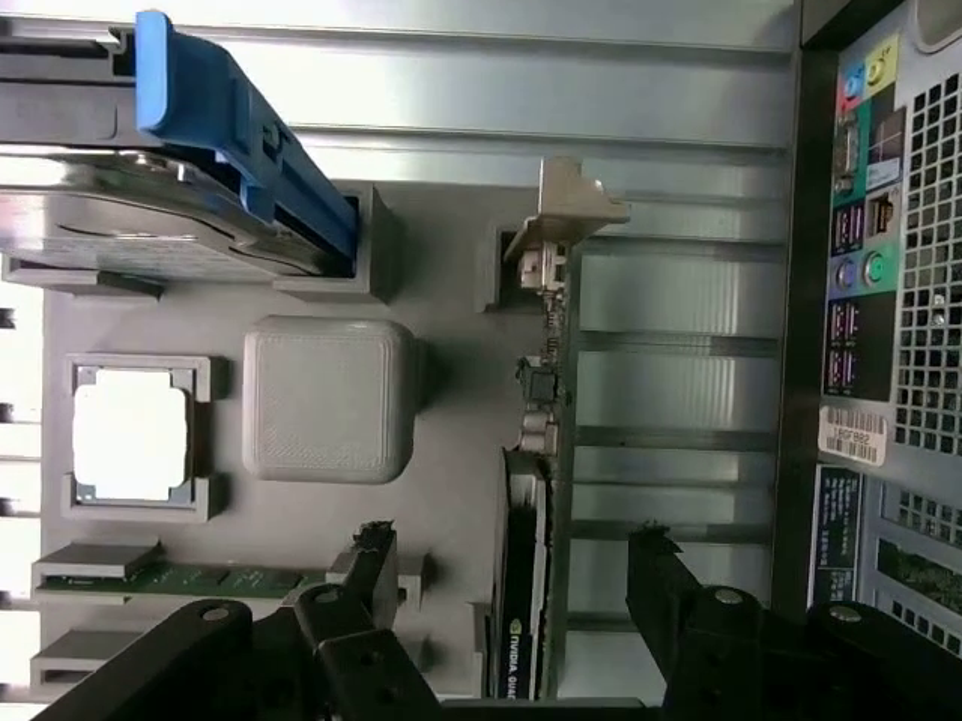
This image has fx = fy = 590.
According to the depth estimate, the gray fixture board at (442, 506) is 24 cm from the camera.
